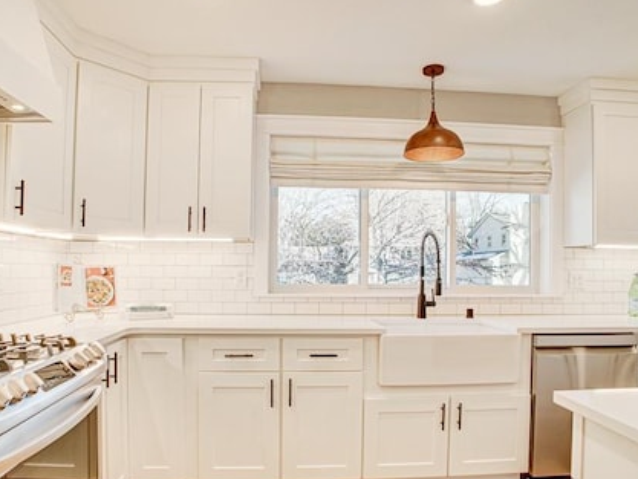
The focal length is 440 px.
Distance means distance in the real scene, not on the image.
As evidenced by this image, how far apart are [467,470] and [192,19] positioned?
8.79 ft

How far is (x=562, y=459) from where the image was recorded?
2.38 m

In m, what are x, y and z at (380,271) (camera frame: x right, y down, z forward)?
(0.41, 0.22, 2.99)

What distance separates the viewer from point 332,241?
2972 millimetres

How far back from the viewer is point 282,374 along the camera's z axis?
2.21 m

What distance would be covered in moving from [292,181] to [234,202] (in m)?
0.50

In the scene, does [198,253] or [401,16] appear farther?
[198,253]

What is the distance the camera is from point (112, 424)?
1981 mm

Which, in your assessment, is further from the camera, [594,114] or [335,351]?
[594,114]

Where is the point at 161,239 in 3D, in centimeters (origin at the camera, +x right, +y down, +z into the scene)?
(-94, 0, 261)

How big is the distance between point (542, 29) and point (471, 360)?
170 centimetres

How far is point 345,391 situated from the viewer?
7.36 feet

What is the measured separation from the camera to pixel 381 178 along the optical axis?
289cm

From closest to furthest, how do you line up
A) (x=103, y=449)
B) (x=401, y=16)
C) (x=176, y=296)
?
1. (x=103, y=449)
2. (x=401, y=16)
3. (x=176, y=296)

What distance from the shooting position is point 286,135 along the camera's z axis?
9.41 feet

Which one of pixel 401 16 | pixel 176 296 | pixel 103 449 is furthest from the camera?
pixel 176 296

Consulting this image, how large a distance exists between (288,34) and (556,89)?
1.83m

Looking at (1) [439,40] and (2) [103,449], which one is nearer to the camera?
(2) [103,449]

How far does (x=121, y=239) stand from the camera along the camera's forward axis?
2597 millimetres

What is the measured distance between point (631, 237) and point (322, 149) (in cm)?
201

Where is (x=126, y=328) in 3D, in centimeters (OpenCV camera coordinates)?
(-94, 44, 212)

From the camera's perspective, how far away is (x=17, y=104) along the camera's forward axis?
144cm

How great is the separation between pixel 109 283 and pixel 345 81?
191 cm
